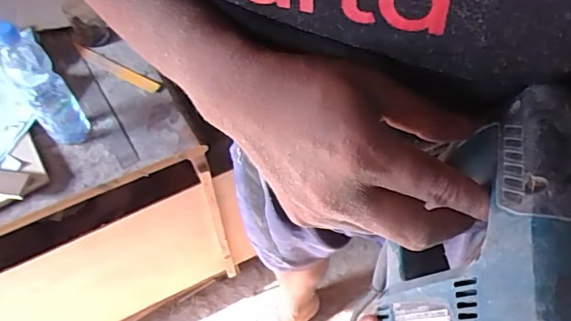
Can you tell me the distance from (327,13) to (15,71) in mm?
647

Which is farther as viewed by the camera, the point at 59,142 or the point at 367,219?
the point at 59,142

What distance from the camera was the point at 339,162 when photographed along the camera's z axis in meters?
0.243

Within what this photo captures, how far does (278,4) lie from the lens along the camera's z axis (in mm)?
254

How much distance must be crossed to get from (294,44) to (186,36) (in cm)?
6.3

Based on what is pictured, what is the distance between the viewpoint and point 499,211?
24.4 centimetres

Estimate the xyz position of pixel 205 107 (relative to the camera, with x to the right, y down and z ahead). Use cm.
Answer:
(-4.6, -3.1, 29.7)

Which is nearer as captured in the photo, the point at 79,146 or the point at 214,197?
the point at 79,146

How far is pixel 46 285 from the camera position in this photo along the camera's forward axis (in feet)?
3.383

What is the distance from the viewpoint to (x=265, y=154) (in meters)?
0.280

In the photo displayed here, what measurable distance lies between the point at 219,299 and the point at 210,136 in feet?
1.743

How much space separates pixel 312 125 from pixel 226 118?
6.0 cm

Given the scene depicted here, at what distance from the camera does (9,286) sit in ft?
3.225

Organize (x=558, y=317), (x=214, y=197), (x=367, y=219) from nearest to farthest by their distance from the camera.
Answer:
(x=558, y=317) < (x=367, y=219) < (x=214, y=197)

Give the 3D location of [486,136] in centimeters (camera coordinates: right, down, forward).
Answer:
(11.5, -1.4, 28.4)

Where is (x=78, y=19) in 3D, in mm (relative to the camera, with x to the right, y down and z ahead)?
(-373, -253, 936)

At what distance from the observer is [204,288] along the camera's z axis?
132.0 centimetres

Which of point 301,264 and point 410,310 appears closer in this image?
point 410,310

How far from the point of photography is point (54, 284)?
1.040 m

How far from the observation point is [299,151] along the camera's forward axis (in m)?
0.259

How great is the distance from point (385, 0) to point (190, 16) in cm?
12.6

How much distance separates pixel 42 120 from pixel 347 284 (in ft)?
2.858

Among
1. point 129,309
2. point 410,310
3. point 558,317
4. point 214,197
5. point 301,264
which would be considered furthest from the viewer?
point 129,309
